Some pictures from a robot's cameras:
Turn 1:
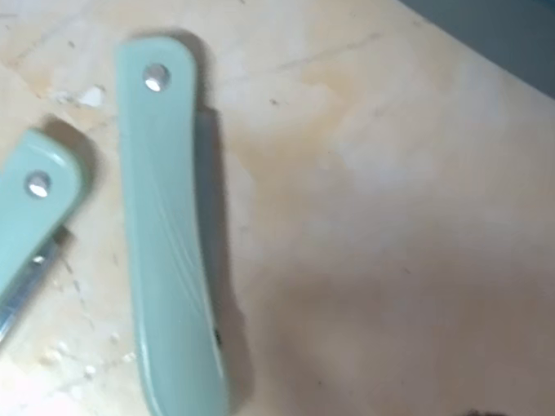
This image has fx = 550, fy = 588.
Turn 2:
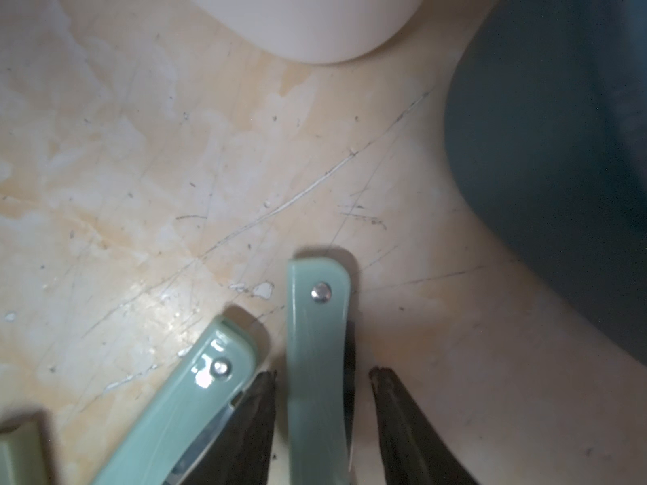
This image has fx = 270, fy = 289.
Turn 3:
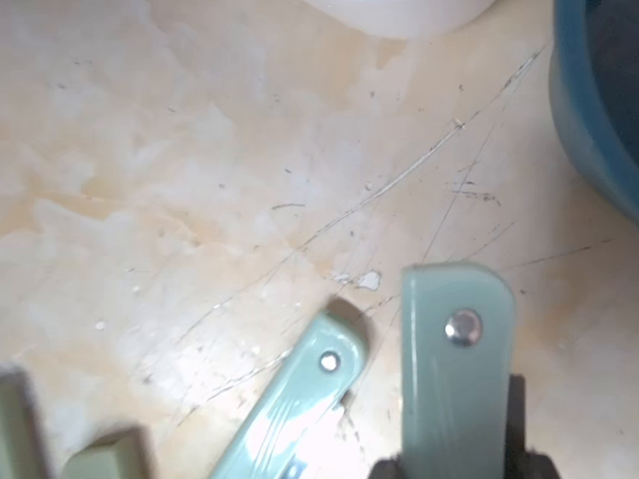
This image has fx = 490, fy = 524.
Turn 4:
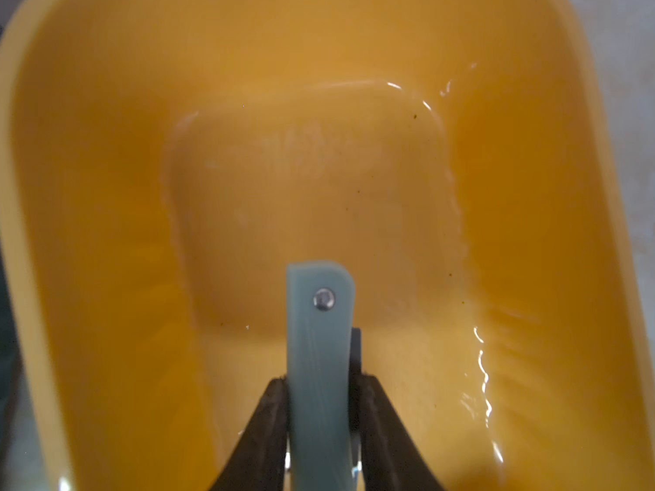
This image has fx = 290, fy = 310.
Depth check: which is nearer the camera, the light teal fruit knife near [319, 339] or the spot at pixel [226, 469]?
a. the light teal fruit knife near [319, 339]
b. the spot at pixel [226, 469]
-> b
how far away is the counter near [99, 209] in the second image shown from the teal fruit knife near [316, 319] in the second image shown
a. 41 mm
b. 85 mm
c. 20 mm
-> b
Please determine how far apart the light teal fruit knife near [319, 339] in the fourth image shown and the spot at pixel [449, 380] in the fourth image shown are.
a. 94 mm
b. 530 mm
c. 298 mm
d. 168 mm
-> a
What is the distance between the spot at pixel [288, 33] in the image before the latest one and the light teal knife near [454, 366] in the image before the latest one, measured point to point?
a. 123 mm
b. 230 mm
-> a
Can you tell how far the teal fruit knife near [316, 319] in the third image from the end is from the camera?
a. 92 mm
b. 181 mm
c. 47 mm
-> a
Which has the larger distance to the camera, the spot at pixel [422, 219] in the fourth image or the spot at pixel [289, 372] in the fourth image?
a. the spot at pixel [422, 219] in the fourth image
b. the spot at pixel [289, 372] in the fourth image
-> a
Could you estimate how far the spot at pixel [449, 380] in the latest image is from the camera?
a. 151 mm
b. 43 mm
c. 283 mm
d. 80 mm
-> a
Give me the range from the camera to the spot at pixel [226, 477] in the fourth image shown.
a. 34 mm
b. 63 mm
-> b
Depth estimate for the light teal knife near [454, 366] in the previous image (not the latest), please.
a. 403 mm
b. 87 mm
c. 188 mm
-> b
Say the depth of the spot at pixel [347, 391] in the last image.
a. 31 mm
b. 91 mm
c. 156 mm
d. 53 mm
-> b
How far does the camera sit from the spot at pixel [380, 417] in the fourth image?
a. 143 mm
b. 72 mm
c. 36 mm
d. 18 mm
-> b
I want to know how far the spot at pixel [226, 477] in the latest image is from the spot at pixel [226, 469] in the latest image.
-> 2 mm.
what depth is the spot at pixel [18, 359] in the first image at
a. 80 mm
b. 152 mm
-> b
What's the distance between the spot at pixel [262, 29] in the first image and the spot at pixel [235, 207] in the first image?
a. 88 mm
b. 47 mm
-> b
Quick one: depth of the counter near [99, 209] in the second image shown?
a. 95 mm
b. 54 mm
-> a
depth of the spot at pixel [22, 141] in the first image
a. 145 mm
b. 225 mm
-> a
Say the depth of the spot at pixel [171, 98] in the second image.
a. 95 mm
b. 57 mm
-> a
